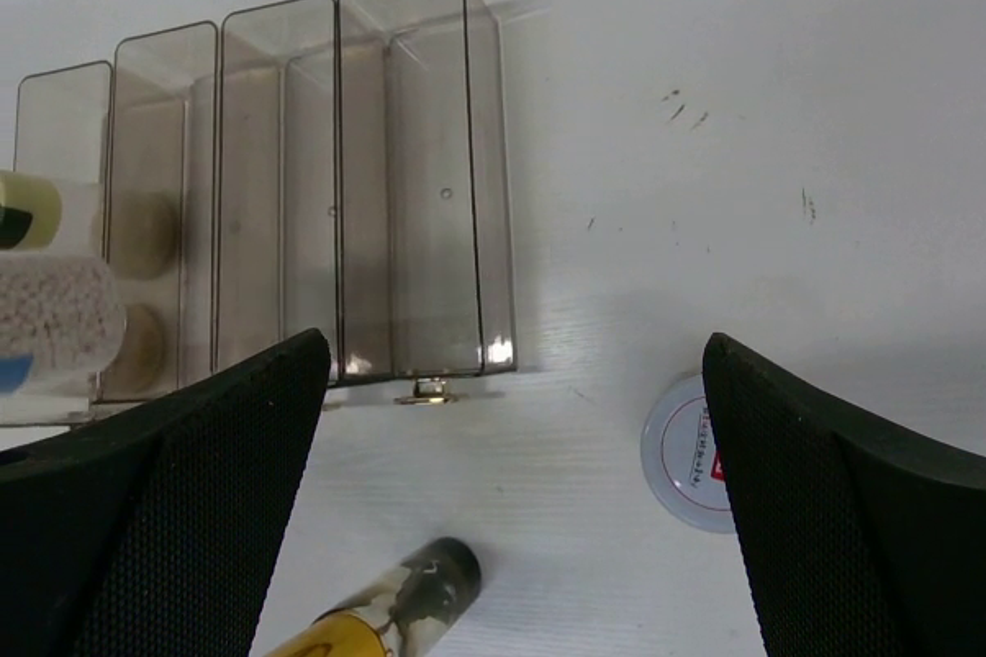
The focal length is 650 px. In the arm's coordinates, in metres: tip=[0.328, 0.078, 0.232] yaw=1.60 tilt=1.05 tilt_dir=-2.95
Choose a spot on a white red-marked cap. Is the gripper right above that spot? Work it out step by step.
White red-marked cap: at (696, 451)
Spot straight below the gripper: (638, 356)
Offset right in the picture ≈ 0.035 m
Offset up in the picture ≈ -0.038 m
Picture right, in the arm's axes = (cos(yaw), sin(yaw)) = (cos(1.60), sin(1.60)) = (-0.029, 1.000)
Picture up, in the arm's axes = (-sin(yaw), cos(yaw)) = (-1.000, -0.029)
Move = offset right × picture right + offset up × picture up = 0.035 × (-0.029, 1.000) + (-0.038) × (-1.000, -0.029) = (0.037, 0.036) m
New position = tip + move = (0.328, 0.078) + (0.037, 0.036) = (0.365, 0.114) m
Length of the move = √(0.037² + 0.036²) = 0.052 m
Lined up (within 0.02 m)? 0.052 ≥ 0.02, so no
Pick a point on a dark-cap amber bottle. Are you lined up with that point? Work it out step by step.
Dark-cap amber bottle: at (393, 603)
Spot straight below the gripper: (638, 356)
Offset right in the picture ≈ -0.098 m
Offset up in the picture ≈ -0.110 m
Picture right, in the arm's axes = (cos(yaw), sin(yaw)) = (cos(1.60), sin(1.60)) = (-0.029, 1.000)
Picture up, in the arm's axes = (-sin(yaw), cos(yaw)) = (-1.000, -0.029)
Move = offset right × picture right + offset up × picture up = -0.098 × (-0.029, 1.000) + (-0.110) × (-1.000, -0.029) = (0.113, -0.095) m
New position = tip + move = (0.328, 0.078) + (0.113, -0.095) = (0.441, -0.017) m
Length of the move = √(0.113² + (-0.095)²) = 0.148 m
Lined up (within 0.02 m)? 0.148 ≥ 0.02, so no
